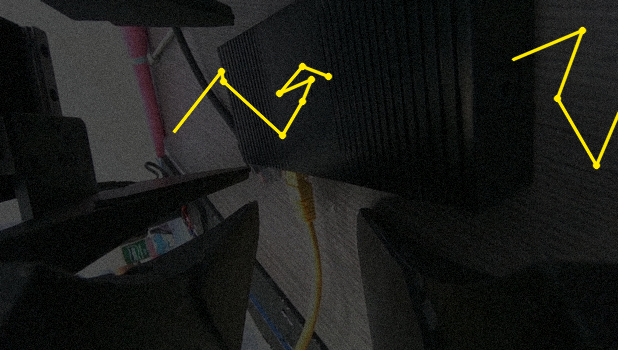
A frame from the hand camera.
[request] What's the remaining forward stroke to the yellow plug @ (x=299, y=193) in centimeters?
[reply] 1.6 centimeters.
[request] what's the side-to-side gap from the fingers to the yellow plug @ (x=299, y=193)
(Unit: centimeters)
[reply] Left: 0.3 centimeters.
